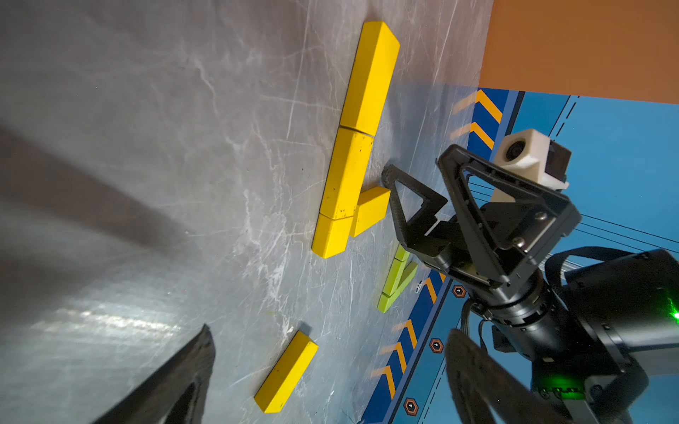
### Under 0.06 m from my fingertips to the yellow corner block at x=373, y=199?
Nope.

